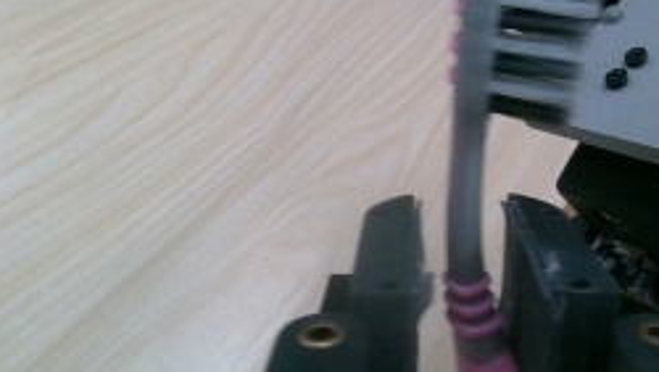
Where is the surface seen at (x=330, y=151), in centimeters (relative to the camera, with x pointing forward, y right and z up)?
(32.5, 0.2, 1.9)

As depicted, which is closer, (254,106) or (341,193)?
(341,193)

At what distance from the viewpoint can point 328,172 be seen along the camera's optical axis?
314 millimetres

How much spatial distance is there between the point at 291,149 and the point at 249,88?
53mm

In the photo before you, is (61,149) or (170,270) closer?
(170,270)

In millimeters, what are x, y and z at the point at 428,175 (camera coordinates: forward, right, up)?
(330, 58, 6)

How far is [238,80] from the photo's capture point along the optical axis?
0.349 metres

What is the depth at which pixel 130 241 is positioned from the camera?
0.851 feet

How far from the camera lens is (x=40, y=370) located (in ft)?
0.711

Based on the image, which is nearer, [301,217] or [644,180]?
[644,180]

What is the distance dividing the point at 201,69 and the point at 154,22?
0.050 m

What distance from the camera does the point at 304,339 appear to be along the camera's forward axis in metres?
0.072

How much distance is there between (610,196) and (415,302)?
0.190ft

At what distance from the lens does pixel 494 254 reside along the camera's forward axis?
0.985 ft

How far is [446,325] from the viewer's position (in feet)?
0.864

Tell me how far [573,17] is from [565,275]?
0.035m

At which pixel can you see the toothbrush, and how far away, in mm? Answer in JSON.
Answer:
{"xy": [475, 288], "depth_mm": 86}

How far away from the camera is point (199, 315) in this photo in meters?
0.243
